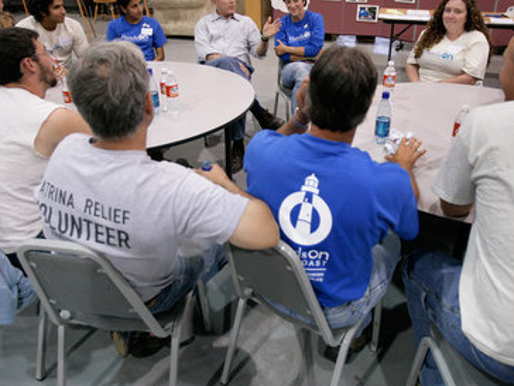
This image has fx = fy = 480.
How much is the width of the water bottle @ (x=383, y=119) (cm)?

6.1 centimeters

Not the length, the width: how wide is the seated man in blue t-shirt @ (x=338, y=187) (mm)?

473 millimeters

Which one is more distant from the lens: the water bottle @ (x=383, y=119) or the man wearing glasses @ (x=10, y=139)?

The water bottle

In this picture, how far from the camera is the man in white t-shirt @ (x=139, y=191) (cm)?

137.6 centimeters

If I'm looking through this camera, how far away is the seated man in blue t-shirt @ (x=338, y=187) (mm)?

1384 millimeters

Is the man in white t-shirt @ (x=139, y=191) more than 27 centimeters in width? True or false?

True

